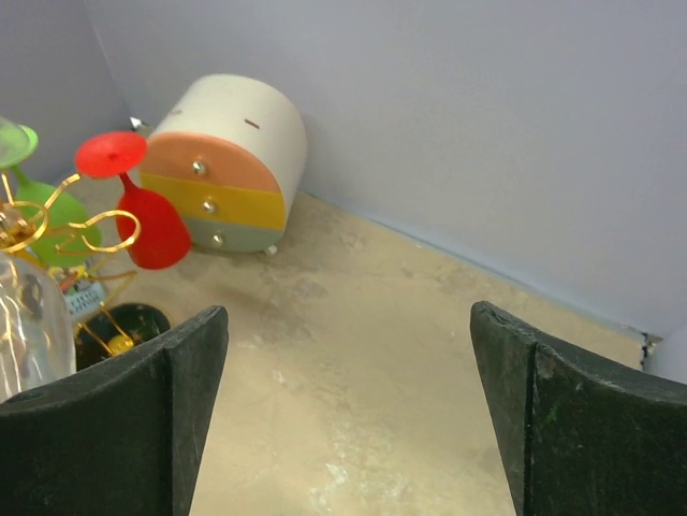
Relative to the spot at (592, 266), how far back does the spot at (290, 218) sit?
[A] 3 inches
[B] 2 inches
[C] 1 inch
[D] 6 inches
D
I want to know how far the spot at (560, 467) is from the spot at (592, 266).
[A] 11 inches
[B] 27 inches
[C] 18 inches
B
As seen in the photo, which lies farther from the camera: the spot at (654, 460) or the spot at (320, 84)?
[A] the spot at (654, 460)
[B] the spot at (320, 84)
B
